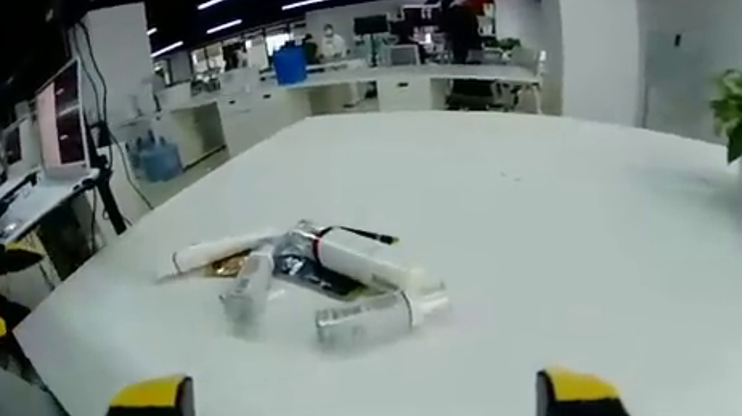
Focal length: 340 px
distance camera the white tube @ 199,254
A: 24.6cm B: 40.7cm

B

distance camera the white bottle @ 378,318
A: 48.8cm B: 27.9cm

B

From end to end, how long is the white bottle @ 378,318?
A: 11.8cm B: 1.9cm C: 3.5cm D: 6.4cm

A

